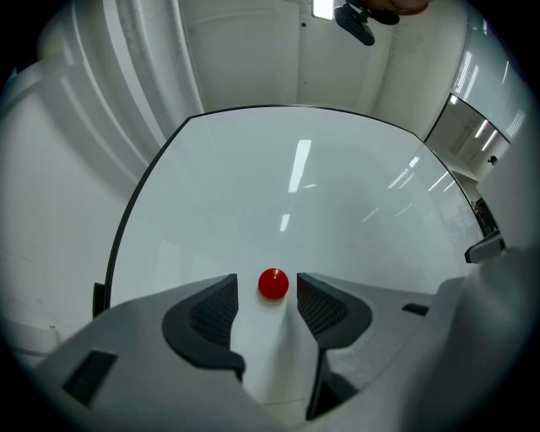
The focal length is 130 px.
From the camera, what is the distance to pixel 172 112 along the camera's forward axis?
537 millimetres

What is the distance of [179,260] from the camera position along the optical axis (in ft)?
0.456

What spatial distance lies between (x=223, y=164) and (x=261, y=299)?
226 millimetres

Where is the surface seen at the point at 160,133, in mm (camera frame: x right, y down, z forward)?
(-745, -550, 632)

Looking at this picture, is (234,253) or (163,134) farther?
(163,134)

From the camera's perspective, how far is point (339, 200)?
177 mm

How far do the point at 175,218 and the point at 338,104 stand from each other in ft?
9.228

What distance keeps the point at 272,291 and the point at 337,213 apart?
133mm

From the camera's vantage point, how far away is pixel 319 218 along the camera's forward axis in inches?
6.46

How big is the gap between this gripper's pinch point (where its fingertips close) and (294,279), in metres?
0.033

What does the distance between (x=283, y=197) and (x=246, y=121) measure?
29.9cm

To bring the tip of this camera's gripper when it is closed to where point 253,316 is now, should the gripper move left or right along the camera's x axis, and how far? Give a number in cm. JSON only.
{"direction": "left", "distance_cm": 2.4}

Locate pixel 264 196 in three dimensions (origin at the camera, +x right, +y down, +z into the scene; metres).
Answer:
(-0.007, -0.025, 0.184)

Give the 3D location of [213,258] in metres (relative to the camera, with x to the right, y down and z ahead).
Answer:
(-0.067, 0.054, 0.141)

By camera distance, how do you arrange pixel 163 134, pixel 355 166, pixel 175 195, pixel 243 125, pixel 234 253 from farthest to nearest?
pixel 163 134 → pixel 243 125 → pixel 355 166 → pixel 175 195 → pixel 234 253

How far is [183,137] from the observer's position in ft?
0.994

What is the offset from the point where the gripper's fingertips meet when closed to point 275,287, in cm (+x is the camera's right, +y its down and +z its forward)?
(-0.2, 1.8, 0.4)

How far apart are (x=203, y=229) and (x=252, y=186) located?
0.096 m

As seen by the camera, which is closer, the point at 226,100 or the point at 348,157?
the point at 348,157

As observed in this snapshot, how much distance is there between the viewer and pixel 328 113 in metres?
0.371

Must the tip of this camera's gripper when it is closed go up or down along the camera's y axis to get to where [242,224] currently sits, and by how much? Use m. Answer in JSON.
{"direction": "up", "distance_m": 0.040}

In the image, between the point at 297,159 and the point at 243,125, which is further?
the point at 243,125

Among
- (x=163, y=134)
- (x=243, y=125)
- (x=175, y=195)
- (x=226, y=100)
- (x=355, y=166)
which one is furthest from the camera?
(x=226, y=100)

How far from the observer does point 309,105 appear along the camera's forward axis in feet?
1.344

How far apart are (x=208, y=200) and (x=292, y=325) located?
0.635 ft

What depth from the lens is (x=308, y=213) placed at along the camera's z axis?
16.7cm

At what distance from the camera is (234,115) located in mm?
359
